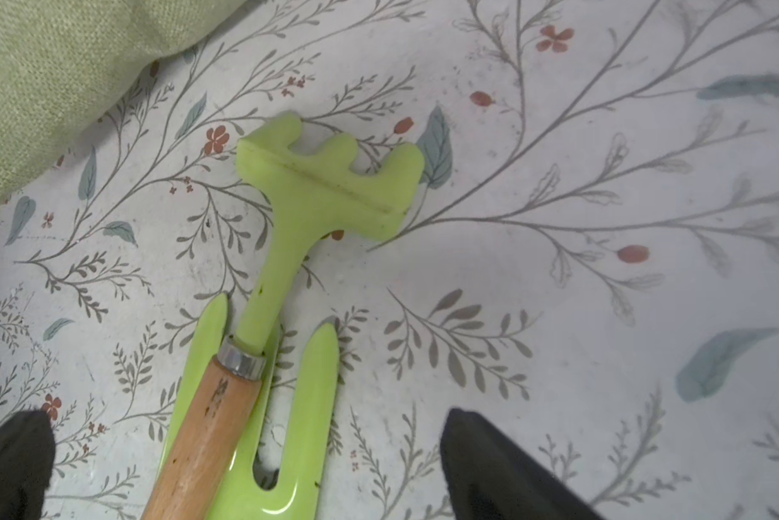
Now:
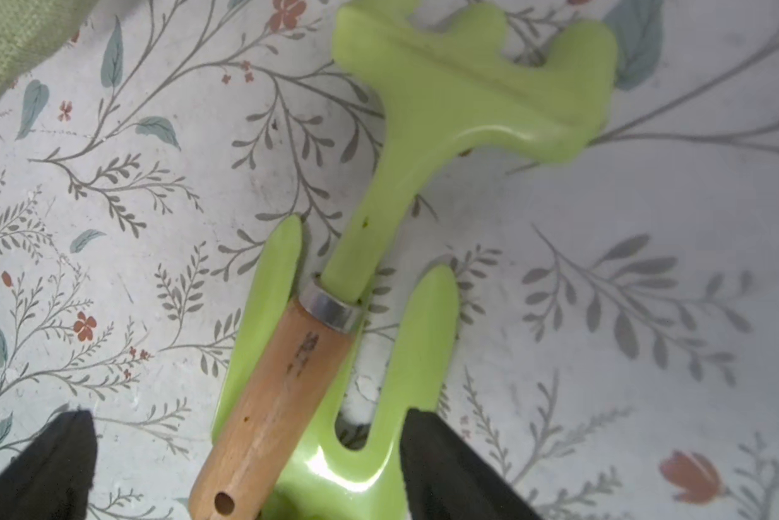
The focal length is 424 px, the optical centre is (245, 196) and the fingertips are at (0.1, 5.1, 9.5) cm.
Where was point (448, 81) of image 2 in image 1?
[308, 187]
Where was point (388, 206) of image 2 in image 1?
[278, 277]
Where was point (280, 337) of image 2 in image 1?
[202, 387]
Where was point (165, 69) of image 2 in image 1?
[127, 185]
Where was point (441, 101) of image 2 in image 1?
[305, 201]
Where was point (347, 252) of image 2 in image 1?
[251, 314]
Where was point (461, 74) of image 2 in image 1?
[315, 182]
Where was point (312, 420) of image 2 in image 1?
[231, 463]
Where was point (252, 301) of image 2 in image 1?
[188, 367]
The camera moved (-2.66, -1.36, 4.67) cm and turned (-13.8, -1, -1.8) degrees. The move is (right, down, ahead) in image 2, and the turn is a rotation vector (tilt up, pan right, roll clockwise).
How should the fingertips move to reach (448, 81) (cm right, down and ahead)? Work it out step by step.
Match in image 1: (308, 187)
Lens distortion: small
Without the rotation = (308, 187) rotated by (13.8, 1, 1.8) degrees = (320, 84)
Parallax in x = 320 − 448 = -128 px
Pixels from centre = 320 − 245 = 75 px
Depth = (focal length × move right − pixels from centre × move ahead) ÷ parallax = (424 × (-2.66) − 75 × 4.67) ÷ (-128) = (-1127.84 − 350.25) ÷ (-128) = -1478.09 ÷ (-128) = 11.5 cm
Right of the camera ≈ 5.6 cm
Down from the camera ≈ -2.9 cm
From the fingertips = (right, down, depth) − fingertips = (5.6, -2.9, 11.5) − (0.1, 5.1, 9.5) = (5.5, -8.0, 2.0) cm
Between the fingers? no
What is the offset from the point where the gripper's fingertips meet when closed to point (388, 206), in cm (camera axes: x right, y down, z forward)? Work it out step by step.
Match in image 1: (278, 277)
Lens distortion: small
Without the rotation = (278, 277) rotated by (13.8, 1, 1.8) degrees = (284, 175)
Parallax in x = 284 − 388 = -104 px
Pixels from centre = 284 − 245 = 39 px
Depth = (focal length × move right − pixels from centre × move ahead) ÷ parallax = (424 × (-2.66) − 39 × 4.67) ÷ (-104) = (-1127.84 − 182.13) ÷ (-104) = -1309.97 ÷ (-104) = 12.6 cm
Right of the camera = (x − centre x) × depth ÷ focal length = (388 − 245) × 12.6 ÷ 424 = 4.2 cm
Down from the camera = (y − centre y) × depth ÷ focal length = (206 − 196) × 12.6 ÷ 424 = 0.3 cm
From the fingertips = (right, down, depth) − fingertips = (4.2, 0.3, 12.6) − (0.1, 5.1, 9.5) = (4.1, -4.8, 3.1) cm
Between the fingers? no
